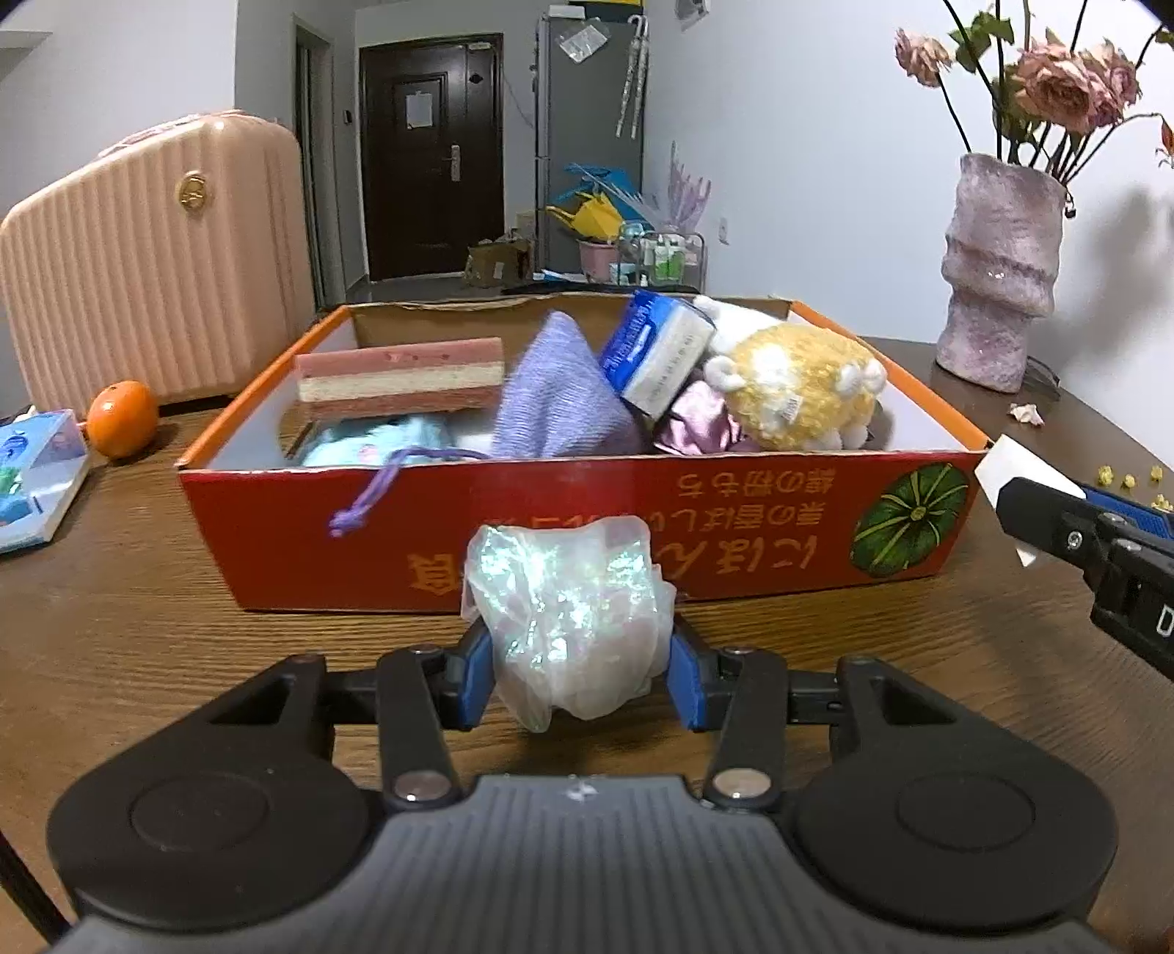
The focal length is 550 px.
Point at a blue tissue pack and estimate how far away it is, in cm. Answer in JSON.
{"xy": [662, 336], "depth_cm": 23.7}
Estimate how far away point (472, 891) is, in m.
0.042
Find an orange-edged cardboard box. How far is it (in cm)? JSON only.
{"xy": [739, 525], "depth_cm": 18.8}
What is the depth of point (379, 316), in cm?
35.0
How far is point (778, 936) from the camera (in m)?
0.035
